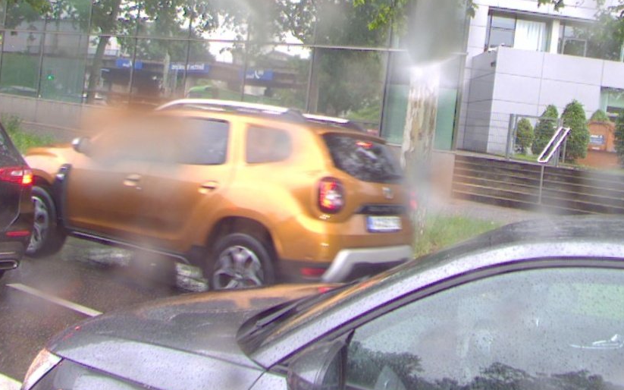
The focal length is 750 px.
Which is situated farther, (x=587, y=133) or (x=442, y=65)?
(x=587, y=133)

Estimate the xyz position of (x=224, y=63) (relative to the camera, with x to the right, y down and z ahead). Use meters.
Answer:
(-2.69, -4.01, 23.71)

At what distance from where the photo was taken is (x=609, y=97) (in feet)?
123

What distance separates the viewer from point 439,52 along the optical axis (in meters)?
9.66

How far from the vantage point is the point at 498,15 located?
1716 inches

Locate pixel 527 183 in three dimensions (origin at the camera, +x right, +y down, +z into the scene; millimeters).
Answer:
(5528, -291, 18786)

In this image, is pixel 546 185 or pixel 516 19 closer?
pixel 546 185

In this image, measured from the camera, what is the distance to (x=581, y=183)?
1831 cm

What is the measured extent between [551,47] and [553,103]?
7.68m

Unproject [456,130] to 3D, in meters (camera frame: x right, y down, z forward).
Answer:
(3.76, -1.61, 18.96)

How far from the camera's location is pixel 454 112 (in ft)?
62.4

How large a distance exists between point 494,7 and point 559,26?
4230 millimetres

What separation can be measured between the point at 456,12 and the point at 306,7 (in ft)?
74.5

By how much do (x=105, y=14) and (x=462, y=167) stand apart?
23.2 metres

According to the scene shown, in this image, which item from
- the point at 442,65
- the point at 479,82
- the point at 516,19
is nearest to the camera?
the point at 442,65

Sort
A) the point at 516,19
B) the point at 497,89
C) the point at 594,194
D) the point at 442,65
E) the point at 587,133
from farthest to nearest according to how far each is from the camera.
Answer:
the point at 516,19 > the point at 497,89 > the point at 587,133 > the point at 594,194 > the point at 442,65

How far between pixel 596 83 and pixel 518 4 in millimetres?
7952

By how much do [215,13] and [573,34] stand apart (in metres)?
22.8

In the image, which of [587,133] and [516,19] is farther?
[516,19]

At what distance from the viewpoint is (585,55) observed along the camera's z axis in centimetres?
4372

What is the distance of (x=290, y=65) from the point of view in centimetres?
2231

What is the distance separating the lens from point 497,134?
121 feet

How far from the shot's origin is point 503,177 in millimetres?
19154
